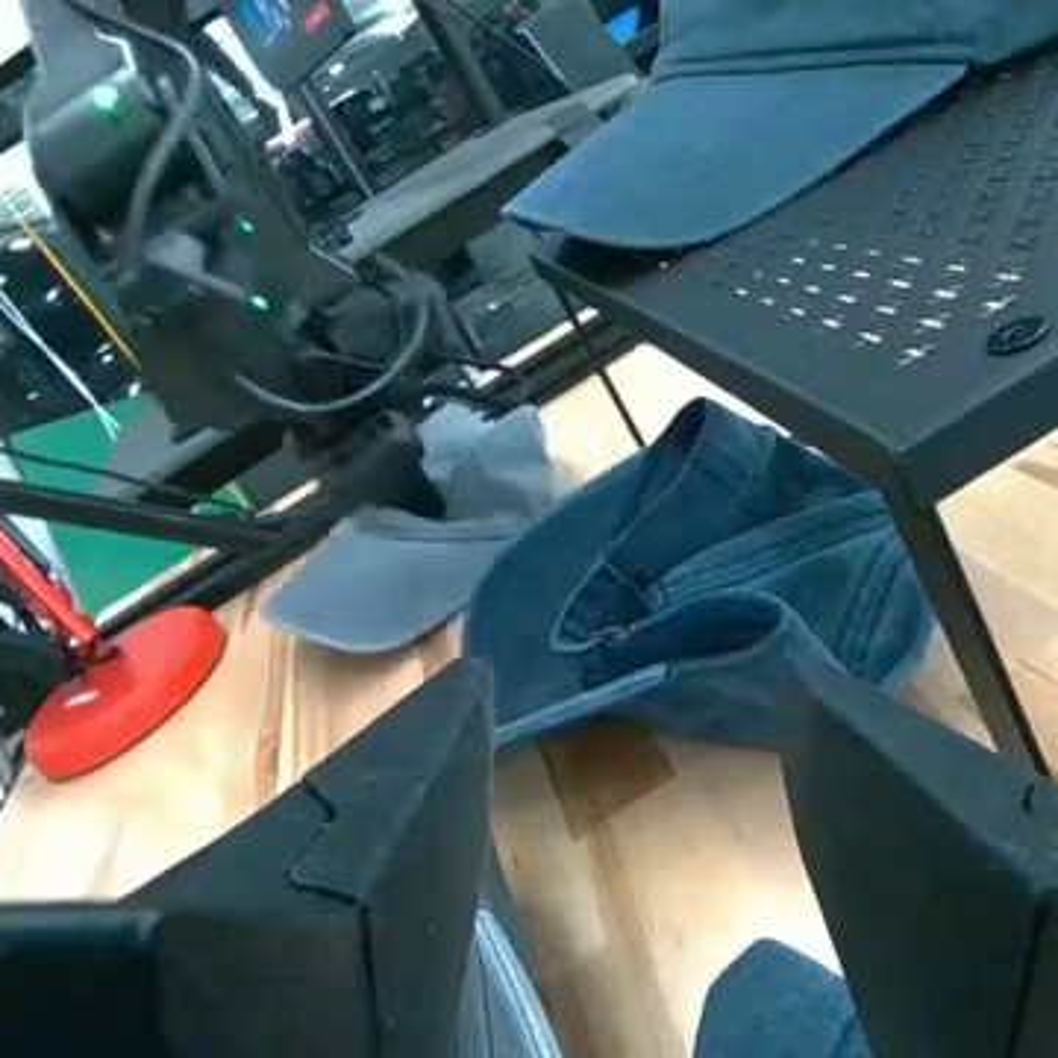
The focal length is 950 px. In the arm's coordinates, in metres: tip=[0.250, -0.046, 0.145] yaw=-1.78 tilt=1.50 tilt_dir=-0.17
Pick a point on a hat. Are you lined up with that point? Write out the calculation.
Hat: pixel (792, 77)
Going straight down, the gripper lands: below the picture
Offset right in the picture ≈ 0.086 m
Offset up in the picture ≈ 0.238 m
Picture right, in the arm's axes = (cos(yaw), sin(yaw)) = (cos(-1.78), sin(-1.78)) = (-0.208, -0.978)
Picture up, in the arm's axes = (-sin(yaw), cos(yaw)) = (0.978, -0.208)
Move = offset right × picture right + offset up × picture up = 0.086 × (-0.208, -0.978) + 0.238 × (0.978, -0.208) = (0.215, -0.134) m
Target = tip + move = (0.250, -0.046) + (0.215, -0.134) = (0.465, -0.180) m
Length of the move = √(0.215² + (-0.134)²) = 0.253 m
Lined up (within 0.02 m)? 0.253 ≥ 0.02, so no
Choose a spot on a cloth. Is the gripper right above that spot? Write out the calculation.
Cloth: pixel (733, 545)
Going straight down, the gripper lands: below the picture
Offset right in the picture ≈ -0.001 m
Offset up in the picture ≈ 0.263 m
Picture right, in the arm's axes = (cos(yaw), sin(yaw)) = (cos(-1.78), sin(-1.78)) = (-0.208, -0.978)
Picture up, in the arm's axes = (-sin(yaw), cos(yaw)) = (0.978, -0.208)
Move = offset right × picture right + offset up × picture up = -0.001 × (-0.208, -0.978) + 0.263 × (0.978, -0.208) = (0.257, -0.054) m
Target = tip + move = (0.250, -0.046) + (0.257, -0.054) = (0.507, -0.100) m
Length of the move = √(0.257² + (-0.054)²) = 0.263 m
Lined up (within 0.02 m)? 0.263 ≥ 0.02, so no
